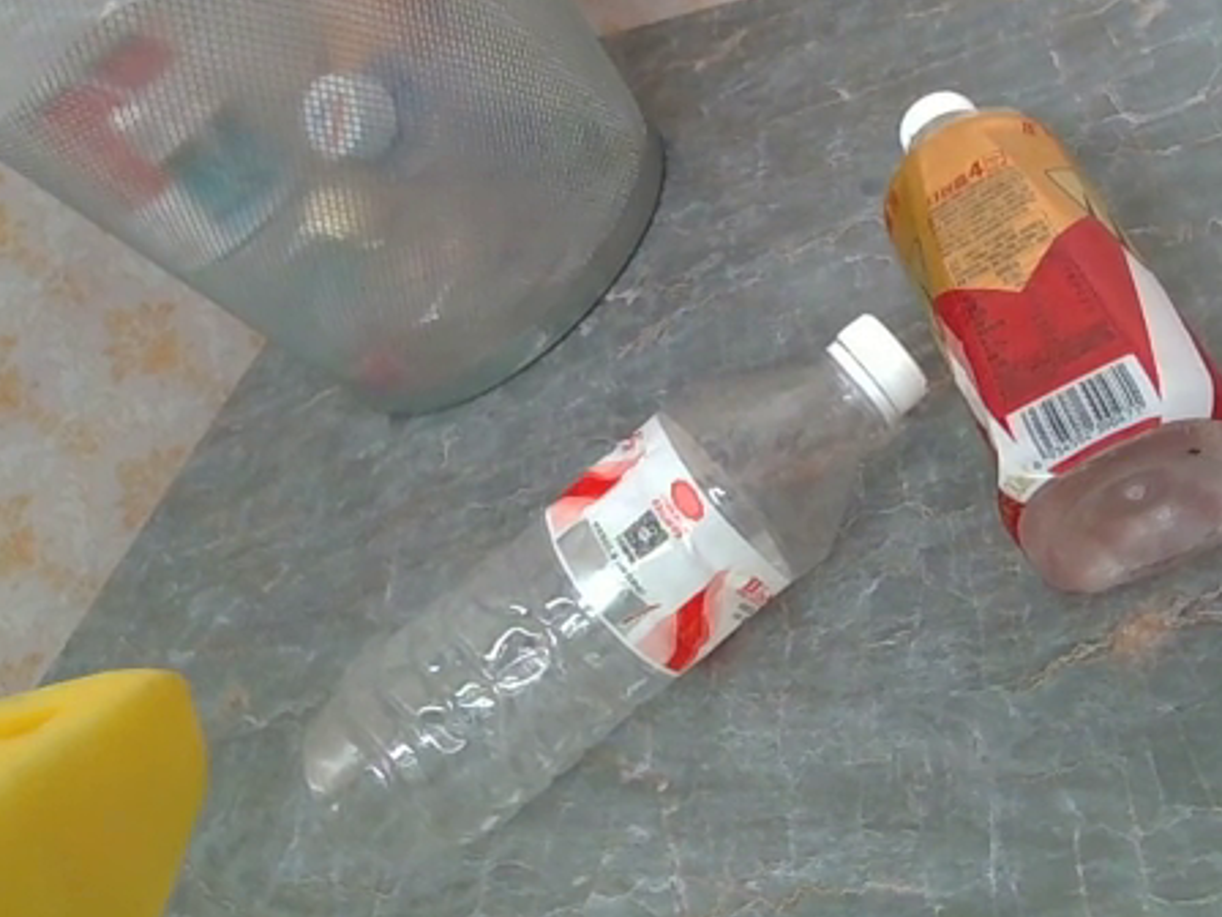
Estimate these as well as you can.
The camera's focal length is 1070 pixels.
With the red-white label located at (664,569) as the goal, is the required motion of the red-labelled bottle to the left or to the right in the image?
left
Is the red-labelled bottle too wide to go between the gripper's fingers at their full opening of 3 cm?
yep
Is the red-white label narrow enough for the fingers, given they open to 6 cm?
yep
